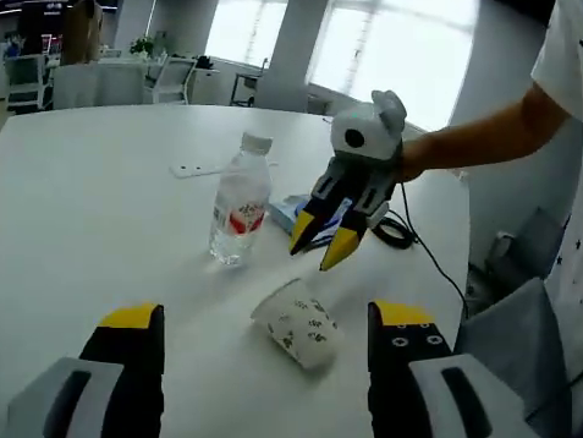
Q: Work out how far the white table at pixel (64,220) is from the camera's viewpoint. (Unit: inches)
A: 10.5 in
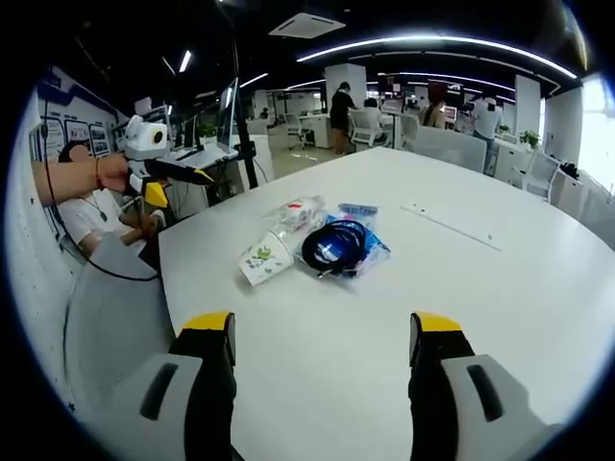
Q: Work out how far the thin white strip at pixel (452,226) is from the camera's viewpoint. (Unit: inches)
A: 16.5 in
